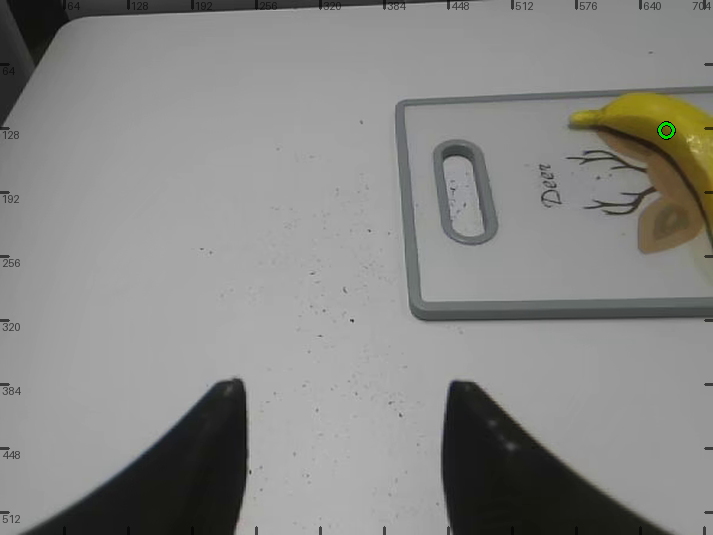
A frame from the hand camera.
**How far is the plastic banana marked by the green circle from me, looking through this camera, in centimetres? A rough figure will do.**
45 centimetres

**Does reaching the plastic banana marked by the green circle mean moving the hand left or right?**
right

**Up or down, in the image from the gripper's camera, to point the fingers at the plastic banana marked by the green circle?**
up

